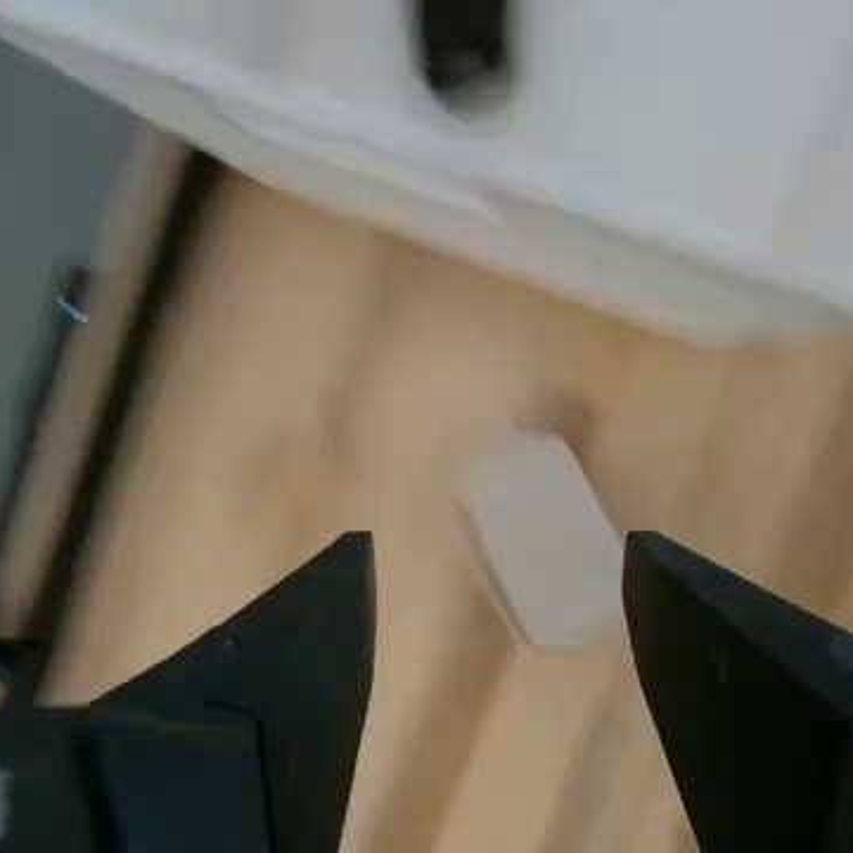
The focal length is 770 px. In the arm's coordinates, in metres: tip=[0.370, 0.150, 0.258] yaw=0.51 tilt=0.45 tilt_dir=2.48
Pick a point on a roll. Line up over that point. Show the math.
Roll: at (539, 543)
Spot straight below the gripper: (562, 509)
Error right in the image ≈ -0.011 m
Error up in the image ≈ -0.017 m
Image right, in the arm's axes = (cos(yaw), sin(yaw)) = (cos(0.51), sin(0.51)) = (0.873, 0.488)
Image up, in the arm's axes = (-sin(yaw), cos(yaw)) = (-0.488, 0.873)
Move = error right * image right + error up * image up = -0.011 * (0.873, 0.488) + (-0.017) * (-0.488, 0.873) = (-0.001, -0.020) m
New position = tip + move = (0.370, 0.150) + (-0.001, -0.020) = (0.369, 0.130) m
Length of the move = sqrt((-0.001)^2 + (-0.020)^2) = 0.02002 m
Already lined up (within 0.02 m)? 0.02002 >= 0.02, so no
